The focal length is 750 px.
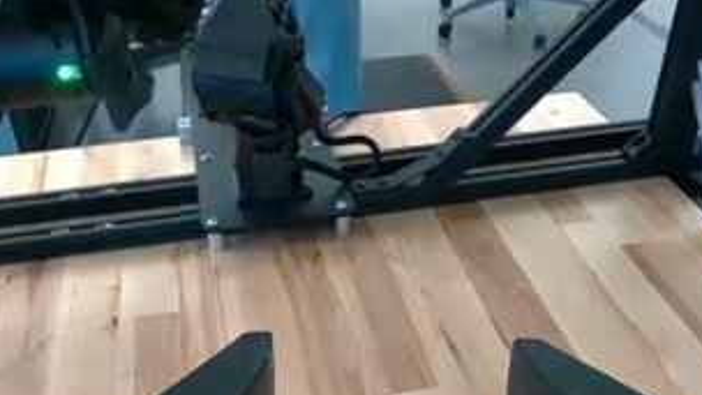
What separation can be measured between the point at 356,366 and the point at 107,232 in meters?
0.247

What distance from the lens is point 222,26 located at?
54.0cm

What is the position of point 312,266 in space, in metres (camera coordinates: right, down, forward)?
(-0.031, 0.056, 0.595)

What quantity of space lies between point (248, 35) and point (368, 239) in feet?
0.634

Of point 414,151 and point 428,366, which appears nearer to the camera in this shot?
point 428,366

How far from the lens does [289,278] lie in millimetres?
581

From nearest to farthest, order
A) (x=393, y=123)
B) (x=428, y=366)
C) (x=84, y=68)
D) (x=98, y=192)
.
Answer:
1. (x=84, y=68)
2. (x=428, y=366)
3. (x=98, y=192)
4. (x=393, y=123)

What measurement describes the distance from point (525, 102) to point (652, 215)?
151mm

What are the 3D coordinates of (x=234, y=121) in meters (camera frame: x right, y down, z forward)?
(-0.093, -0.059, 0.595)

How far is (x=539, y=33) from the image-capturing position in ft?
11.078

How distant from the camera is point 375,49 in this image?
3.188 m

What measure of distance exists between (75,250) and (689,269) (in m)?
0.492

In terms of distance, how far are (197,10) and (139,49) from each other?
40mm

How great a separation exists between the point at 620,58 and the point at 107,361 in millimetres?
2985

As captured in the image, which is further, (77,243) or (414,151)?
(414,151)

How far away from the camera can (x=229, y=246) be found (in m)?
0.618

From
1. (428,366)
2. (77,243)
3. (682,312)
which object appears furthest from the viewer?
(77,243)

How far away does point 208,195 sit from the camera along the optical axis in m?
0.639

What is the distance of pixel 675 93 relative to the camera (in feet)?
2.162

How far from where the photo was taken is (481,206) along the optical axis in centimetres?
66.4

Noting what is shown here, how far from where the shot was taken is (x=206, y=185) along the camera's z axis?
652mm

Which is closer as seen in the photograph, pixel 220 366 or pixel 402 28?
pixel 220 366

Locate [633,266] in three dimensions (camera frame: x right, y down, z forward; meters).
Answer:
(0.221, 0.055, 0.589)
